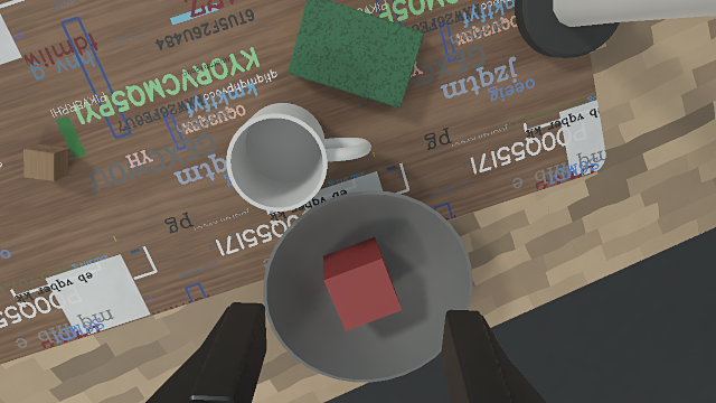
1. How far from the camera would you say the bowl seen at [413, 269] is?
47.9 cm.
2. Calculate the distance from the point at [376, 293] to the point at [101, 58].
30.4 cm.
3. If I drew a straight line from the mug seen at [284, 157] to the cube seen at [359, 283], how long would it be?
13.0 cm.
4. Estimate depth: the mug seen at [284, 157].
43.9 cm.
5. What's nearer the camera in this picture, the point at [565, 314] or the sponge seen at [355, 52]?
The sponge seen at [355, 52].
